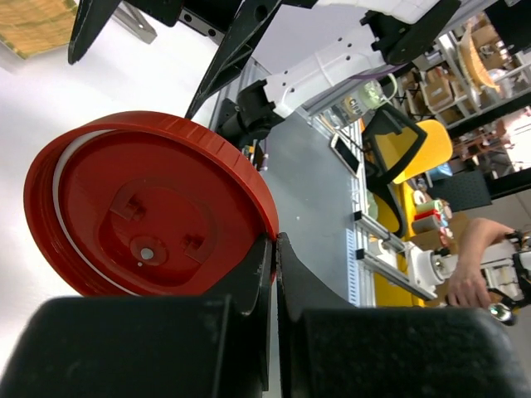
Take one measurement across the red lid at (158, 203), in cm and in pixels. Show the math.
Actual size ≈ 11.4 cm
Edges: (24, 203), (273, 203)
Size in pixels = 273 − 24 = 249 px
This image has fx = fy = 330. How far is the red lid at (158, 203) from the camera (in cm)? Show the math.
Depth = focal length × actual size / size in pixels = 330 × 11.4 / 249 = 15.1 cm
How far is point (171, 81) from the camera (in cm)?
63.0
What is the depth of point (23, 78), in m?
0.434
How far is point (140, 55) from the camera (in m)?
0.596
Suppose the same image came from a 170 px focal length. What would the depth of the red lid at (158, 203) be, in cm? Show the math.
Depth = focal length × actual size / size in pixels = 170 × 11.4 / 249 = 7.8 cm
